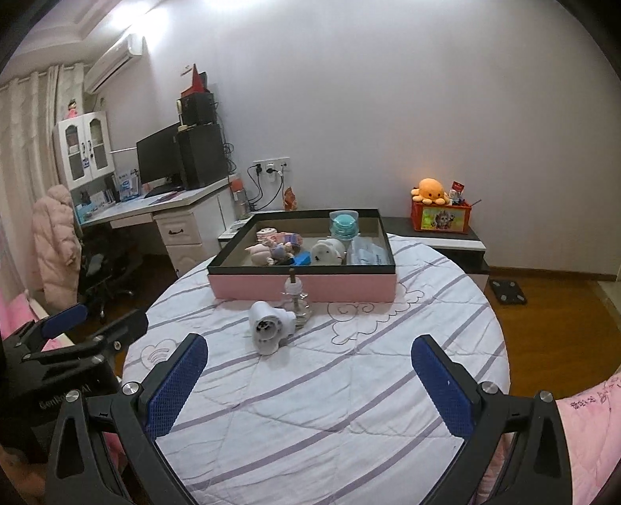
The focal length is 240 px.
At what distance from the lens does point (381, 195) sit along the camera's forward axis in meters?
1.400

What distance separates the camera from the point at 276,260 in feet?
1.424

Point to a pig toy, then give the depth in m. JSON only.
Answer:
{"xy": [260, 255], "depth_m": 0.416}

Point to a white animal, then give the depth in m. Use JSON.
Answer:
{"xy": [327, 253], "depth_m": 0.377}

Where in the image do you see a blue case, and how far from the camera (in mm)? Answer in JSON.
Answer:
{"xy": [301, 259], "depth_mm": 417}

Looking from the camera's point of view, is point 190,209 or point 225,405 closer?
point 225,405

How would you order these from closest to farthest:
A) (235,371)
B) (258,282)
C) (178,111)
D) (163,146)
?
(235,371)
(258,282)
(178,111)
(163,146)

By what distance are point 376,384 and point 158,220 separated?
1369 millimetres

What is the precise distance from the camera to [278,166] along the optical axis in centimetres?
145.4

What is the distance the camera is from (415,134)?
1177mm

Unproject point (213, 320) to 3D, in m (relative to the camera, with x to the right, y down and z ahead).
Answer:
(-0.141, 0.098, 0.324)

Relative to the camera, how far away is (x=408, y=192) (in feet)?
4.419

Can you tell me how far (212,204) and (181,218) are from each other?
20.6 centimetres

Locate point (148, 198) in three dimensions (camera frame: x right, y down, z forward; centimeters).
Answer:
(-114.5, -40.1, 143.4)

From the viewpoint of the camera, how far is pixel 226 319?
325 millimetres

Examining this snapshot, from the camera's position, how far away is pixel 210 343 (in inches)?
11.14

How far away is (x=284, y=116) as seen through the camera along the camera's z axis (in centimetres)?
129.2

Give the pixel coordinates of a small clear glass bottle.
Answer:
(297, 299)

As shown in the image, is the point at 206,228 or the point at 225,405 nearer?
the point at 225,405

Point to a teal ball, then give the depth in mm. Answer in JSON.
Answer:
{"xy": [343, 224], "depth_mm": 410}

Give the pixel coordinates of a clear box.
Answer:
[369, 254]

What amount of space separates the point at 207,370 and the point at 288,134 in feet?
4.567

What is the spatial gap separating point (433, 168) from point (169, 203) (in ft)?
4.859
